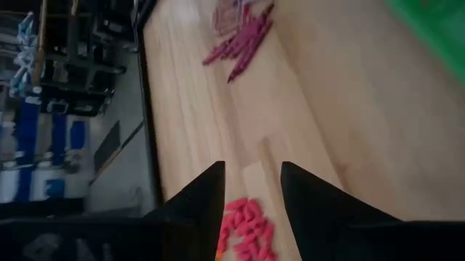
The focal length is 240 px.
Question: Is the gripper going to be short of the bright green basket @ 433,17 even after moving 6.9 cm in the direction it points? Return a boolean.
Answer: True

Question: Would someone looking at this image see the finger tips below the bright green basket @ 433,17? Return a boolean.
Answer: True

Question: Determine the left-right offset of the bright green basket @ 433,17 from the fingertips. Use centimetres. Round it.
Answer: 16 right

